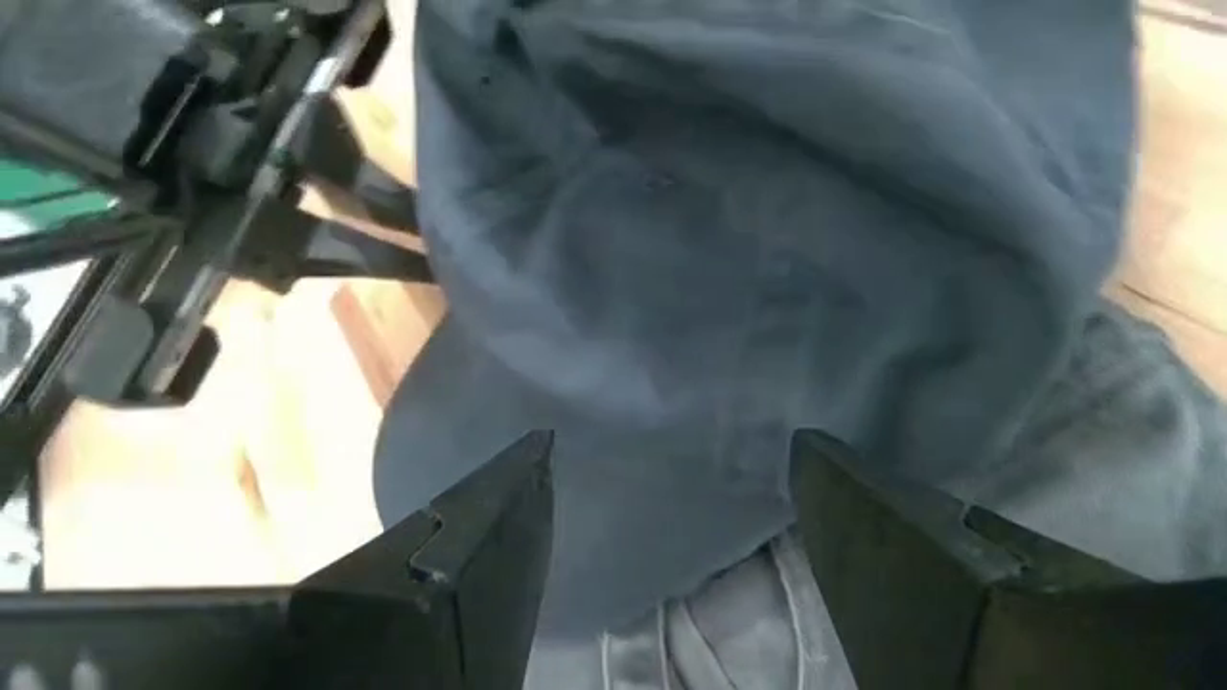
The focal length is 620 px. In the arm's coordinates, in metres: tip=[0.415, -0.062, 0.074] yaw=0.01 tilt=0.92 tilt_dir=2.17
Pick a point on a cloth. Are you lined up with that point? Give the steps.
Cloth: at (1109, 480)
Spot straight below the gripper: (821, 493)
Gap right in the picture ≈ 0.060 m
Gap up in the picture ≈ -0.002 m
Picture right, in the arm's axes = (cos(yaw), sin(yaw)) = (cos(0.01), sin(0.01)) = (1.000, 0.010)
Picture up, in the arm's axes = (-sin(yaw), cos(yaw)) = (-0.010, 1.000)
Move = gap right × picture right + gap up × picture up = 0.060 × (1.000, 0.010) + (-0.002) × (-0.010, 1.000) = (0.060, -0.001) m
Target = tip + move = (0.415, -0.062) + (0.060, -0.001) = (0.475, -0.063) m
Distance to move = √(0.060² + (-0.001)²) = 0.060 m
Lined up (within 0.02 m)? 0.060 ≥ 0.02, so no
